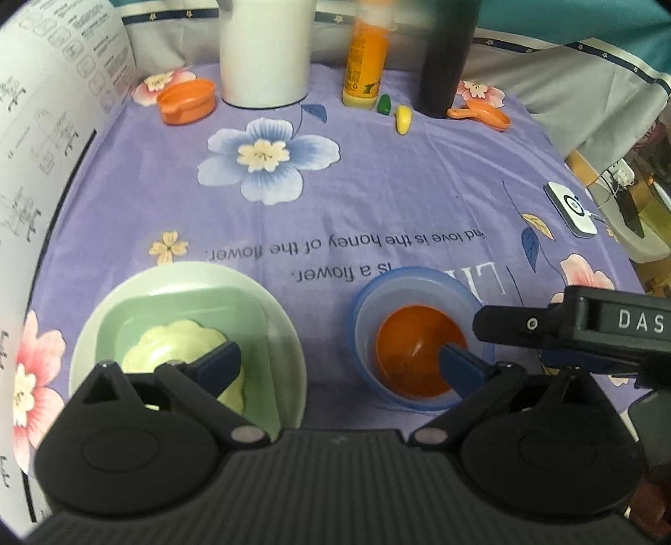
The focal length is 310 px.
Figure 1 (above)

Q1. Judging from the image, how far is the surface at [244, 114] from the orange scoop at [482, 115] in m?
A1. 0.398 m

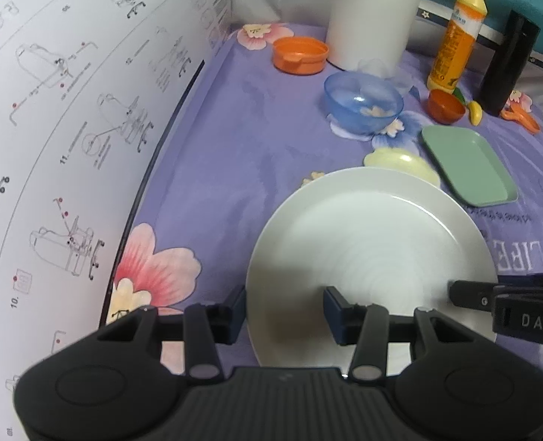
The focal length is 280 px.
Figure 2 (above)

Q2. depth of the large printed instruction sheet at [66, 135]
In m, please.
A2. 0.199 m

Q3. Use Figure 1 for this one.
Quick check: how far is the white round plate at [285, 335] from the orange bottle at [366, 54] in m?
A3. 0.381 m

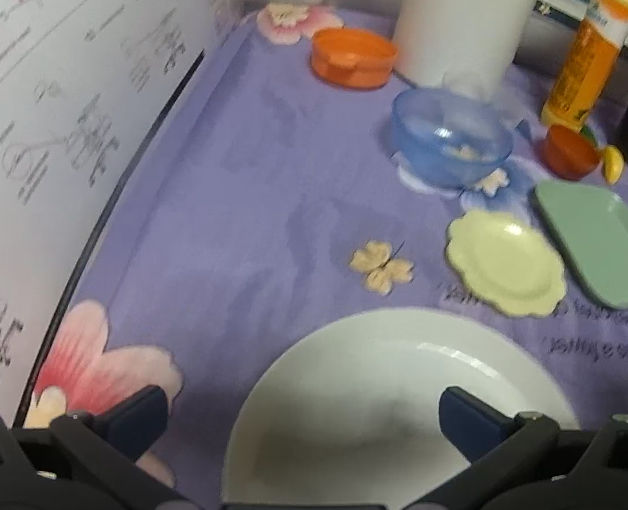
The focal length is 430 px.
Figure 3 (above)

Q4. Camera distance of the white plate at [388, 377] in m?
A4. 0.210 m

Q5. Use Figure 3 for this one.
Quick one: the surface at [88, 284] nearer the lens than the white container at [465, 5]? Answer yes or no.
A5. Yes

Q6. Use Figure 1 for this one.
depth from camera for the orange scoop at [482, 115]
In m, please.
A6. 0.460 m

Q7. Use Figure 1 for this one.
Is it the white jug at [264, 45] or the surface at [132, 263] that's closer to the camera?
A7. The surface at [132, 263]

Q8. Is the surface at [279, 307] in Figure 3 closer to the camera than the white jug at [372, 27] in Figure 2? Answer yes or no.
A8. Yes

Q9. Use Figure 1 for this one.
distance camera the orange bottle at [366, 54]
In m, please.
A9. 0.356 m

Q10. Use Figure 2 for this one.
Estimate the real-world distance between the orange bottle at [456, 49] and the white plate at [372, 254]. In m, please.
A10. 0.409 m

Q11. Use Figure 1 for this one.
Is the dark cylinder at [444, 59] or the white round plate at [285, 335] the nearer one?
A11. The white round plate

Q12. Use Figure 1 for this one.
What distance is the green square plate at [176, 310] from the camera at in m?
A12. 0.216 m

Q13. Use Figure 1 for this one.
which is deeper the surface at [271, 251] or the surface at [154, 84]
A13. The surface at [154, 84]

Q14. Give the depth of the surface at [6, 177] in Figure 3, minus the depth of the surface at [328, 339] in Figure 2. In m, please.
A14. 0.048 m

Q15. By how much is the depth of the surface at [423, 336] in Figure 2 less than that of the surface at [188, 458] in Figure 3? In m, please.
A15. 0.110 m

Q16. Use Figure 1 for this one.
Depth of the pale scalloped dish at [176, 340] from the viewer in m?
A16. 0.199 m

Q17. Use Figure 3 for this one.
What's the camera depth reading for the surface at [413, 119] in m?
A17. 0.371 m

